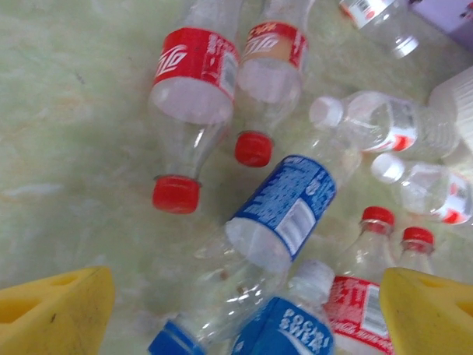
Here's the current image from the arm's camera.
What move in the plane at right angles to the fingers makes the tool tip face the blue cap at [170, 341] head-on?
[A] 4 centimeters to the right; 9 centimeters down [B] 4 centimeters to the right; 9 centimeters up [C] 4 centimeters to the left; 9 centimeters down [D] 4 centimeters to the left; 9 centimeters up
[C] 4 centimeters to the left; 9 centimeters down

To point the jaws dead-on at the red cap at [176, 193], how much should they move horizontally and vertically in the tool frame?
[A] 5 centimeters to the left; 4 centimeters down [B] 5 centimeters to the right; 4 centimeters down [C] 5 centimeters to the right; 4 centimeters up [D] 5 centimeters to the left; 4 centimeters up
[A] 5 centimeters to the left; 4 centimeters down

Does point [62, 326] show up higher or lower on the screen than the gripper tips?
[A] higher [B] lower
[B] lower

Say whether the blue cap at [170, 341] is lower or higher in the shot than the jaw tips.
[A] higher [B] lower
[B] lower

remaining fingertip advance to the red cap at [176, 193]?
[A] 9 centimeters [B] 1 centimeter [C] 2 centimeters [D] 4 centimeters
[A] 9 centimeters

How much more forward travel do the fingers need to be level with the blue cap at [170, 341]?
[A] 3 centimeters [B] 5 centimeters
[A] 3 centimeters

